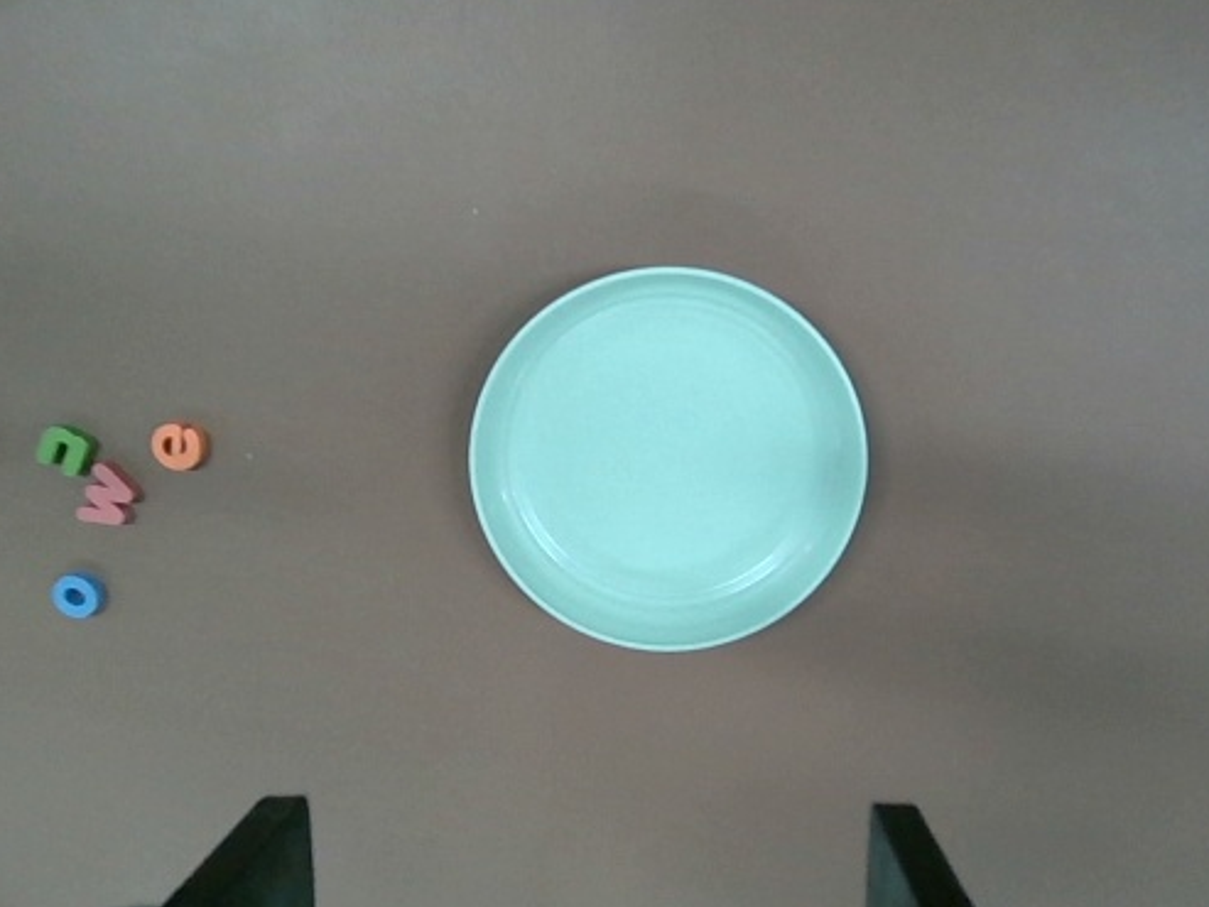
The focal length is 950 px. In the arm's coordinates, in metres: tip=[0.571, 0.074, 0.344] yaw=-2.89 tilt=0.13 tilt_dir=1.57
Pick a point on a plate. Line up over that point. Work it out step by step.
Plate: pixel (668, 437)
Going straight down, the gripper lands at: (654, 439)
Offset right in the picture ≈ 0.008 m
Offset up in the picture ≈ 0.001 m
Picture right, in the arm's axes = (cos(yaw), sin(yaw)) = (cos(-2.89), sin(-2.89)) = (-0.969, -0.249)
Picture up, in the arm's axes = (-sin(yaw), cos(yaw)) = (0.249, -0.969)
Move = offset right × picture right + offset up × picture up = 0.008 × (-0.969, -0.249) + 0.001 × (0.249, -0.969) = (-0.008, -0.003) m
Goal = tip + move = (0.571, 0.074) + (-0.008, -0.003) = (0.563, 0.071) m
Distance to move = √((-0.008)² + (-0.003)²) = 0.009 m
Lined up before the move (within 0.02 m)? 0.009 < 0.02, so yes
